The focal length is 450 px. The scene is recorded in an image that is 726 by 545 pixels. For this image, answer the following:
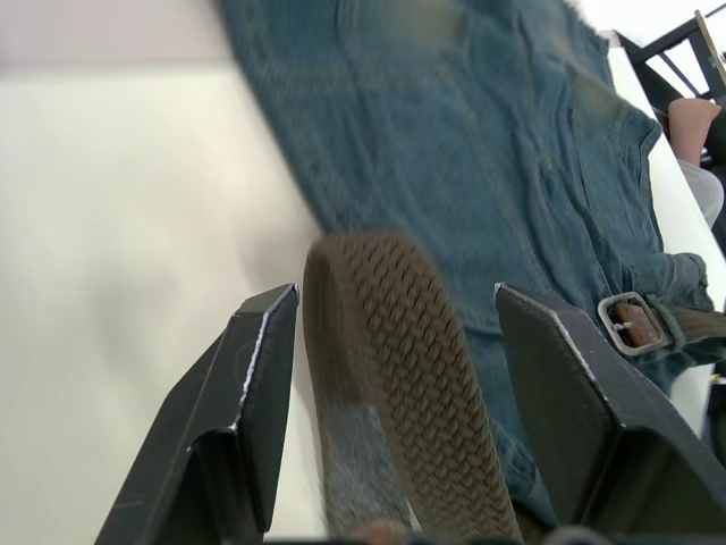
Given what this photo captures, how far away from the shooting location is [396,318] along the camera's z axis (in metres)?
0.099

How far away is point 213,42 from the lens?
18.7 cm

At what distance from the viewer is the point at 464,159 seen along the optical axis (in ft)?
0.865

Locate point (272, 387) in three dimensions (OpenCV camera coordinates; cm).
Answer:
(-1.5, 1.9, 7.4)

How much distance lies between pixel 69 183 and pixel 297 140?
8.8 cm

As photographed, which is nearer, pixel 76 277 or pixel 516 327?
pixel 516 327

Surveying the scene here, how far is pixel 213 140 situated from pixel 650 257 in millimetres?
375

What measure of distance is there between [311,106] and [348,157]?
1.11 inches

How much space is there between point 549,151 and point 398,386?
11.41 inches

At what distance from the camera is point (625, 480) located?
6.1 cm

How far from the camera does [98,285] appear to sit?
13.1cm

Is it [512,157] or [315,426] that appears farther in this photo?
[512,157]

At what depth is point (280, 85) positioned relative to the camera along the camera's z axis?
196 millimetres

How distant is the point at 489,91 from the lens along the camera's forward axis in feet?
1.004

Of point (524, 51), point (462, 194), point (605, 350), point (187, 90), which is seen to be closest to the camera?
point (605, 350)

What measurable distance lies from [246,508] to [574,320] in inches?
2.38

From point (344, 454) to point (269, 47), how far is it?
174mm

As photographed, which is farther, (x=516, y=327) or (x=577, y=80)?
(x=577, y=80)

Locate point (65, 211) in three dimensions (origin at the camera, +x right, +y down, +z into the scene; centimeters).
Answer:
(-8.9, -1.8, 13.3)

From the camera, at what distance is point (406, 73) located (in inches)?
10.07

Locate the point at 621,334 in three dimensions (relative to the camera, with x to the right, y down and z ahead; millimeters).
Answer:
(180, 44, 306)

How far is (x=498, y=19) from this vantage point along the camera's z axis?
34.6cm

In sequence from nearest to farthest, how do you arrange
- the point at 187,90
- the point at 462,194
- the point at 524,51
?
the point at 187,90, the point at 462,194, the point at 524,51
